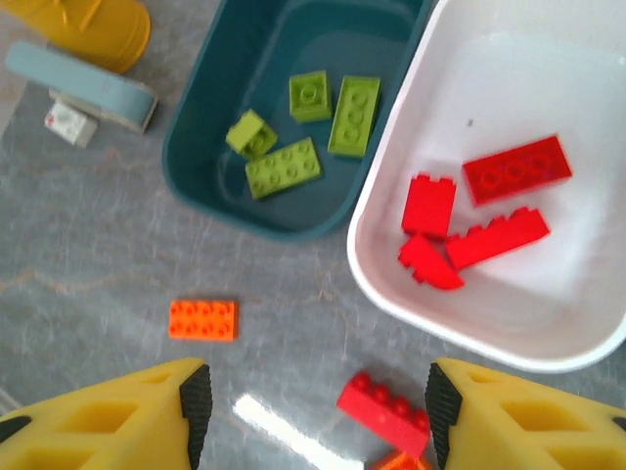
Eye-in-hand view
If this photo were placed immediately to the right of another photo, would the white container near 505,73 be closer to the join than to this photo's outer edge? Answer in JSON.
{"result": "no"}
Which way should the camera turn, right or left, for the white container near 505,73 to leave the frame before whatever is at the centre of the current view does? Answer in JSON.
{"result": "left"}
To get the red block near 533,165 out of the picture by the longest sideways route, do I slide it left or right? Answer in JSON.
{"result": "left"}
